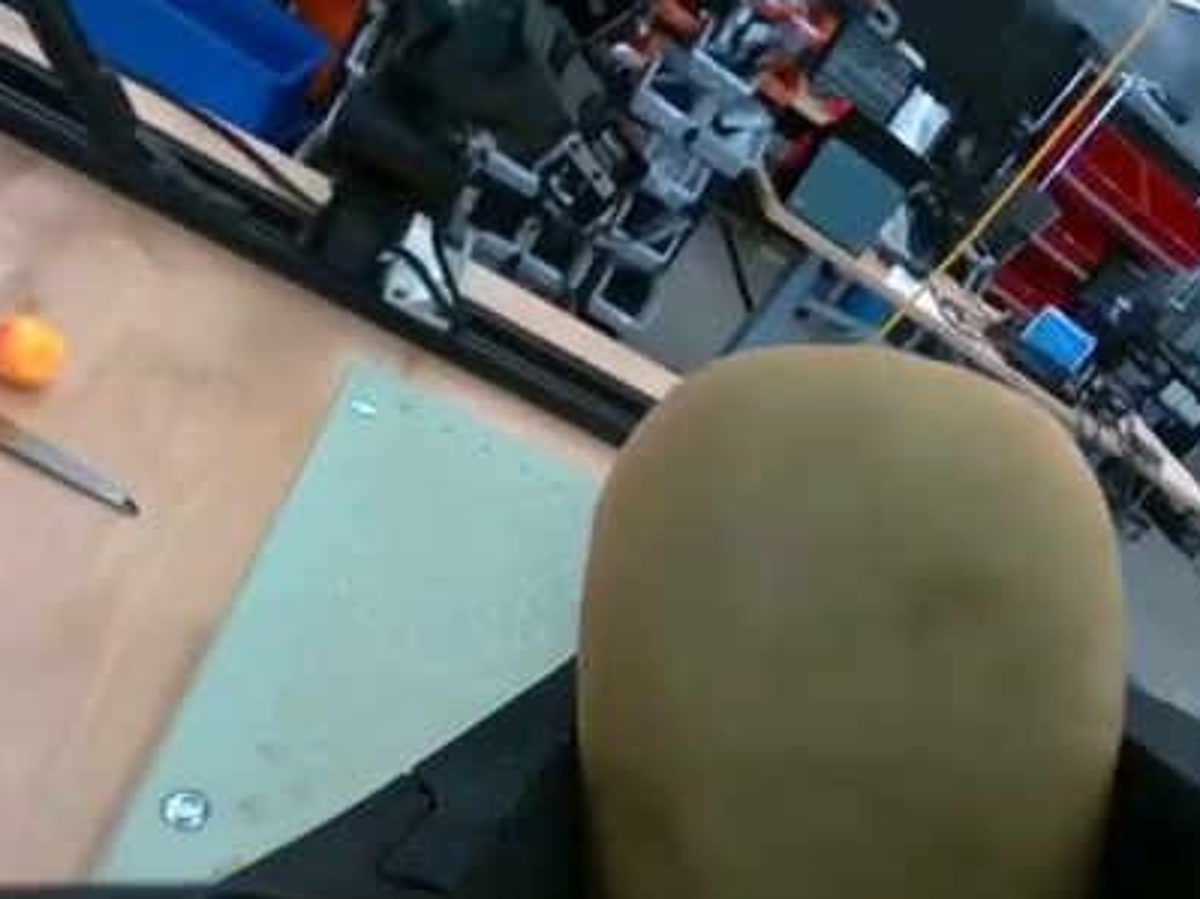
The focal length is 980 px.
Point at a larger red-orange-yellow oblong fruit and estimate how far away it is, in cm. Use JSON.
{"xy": [855, 656], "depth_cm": 7.7}
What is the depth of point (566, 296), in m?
2.430
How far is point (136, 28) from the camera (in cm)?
189.3
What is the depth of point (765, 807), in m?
0.077
